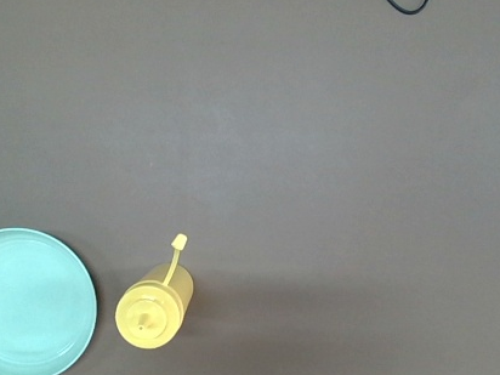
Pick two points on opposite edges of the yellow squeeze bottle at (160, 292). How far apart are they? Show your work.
True size ≈ 5.4 cm
Endpoints: (143, 277), (185, 314)
Apparent size = sqrt((185 - 143)^2 + (314 - 277)^2) = 56 px
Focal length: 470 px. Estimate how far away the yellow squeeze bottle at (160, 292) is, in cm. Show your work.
Depth = focal length * true size / apparent size = 470 * 5.4 / 56 = 45.3 cm
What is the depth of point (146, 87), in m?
0.588
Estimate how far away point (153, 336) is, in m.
0.437
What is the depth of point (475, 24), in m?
0.578
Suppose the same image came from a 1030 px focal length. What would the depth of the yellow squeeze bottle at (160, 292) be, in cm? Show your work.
Depth = focal length * true size / apparent size = 1030 * 5.4 / 56 = 99.3 cm
